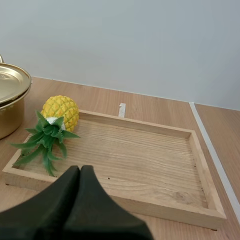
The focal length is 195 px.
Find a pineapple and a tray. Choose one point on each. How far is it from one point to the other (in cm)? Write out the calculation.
Pineapple: pixel (60, 111), depth ~ 27.5 cm
Tray: pixel (142, 160), depth ~ 29.0 cm
Difference in the image plane ~ 13.9 cm
Depth difference = 29.0 - 27.5 = 1.5 cm
Total distance = sqrt(difference in the image plane**2 + depth difference**2) = sqrt(13.9**2 + 1.5**2) = 14.0 cm
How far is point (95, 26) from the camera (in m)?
0.405
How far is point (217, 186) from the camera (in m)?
0.273
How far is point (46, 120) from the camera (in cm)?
26.2
